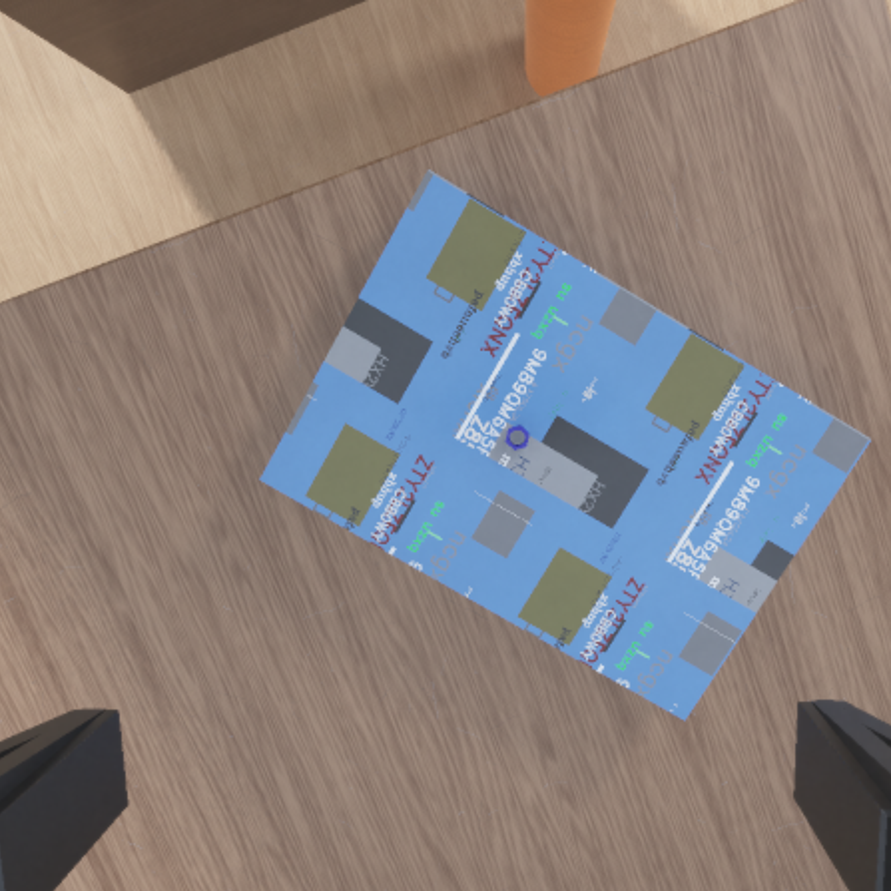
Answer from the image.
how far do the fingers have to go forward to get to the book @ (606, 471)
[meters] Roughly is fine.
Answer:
0.25
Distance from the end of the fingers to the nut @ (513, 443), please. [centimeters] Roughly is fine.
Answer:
25
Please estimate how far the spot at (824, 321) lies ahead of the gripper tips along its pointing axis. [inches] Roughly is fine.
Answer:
11
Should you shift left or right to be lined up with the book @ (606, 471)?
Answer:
right
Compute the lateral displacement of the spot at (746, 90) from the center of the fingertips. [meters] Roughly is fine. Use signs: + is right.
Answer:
0.11
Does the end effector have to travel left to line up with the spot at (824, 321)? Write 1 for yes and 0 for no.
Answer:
0
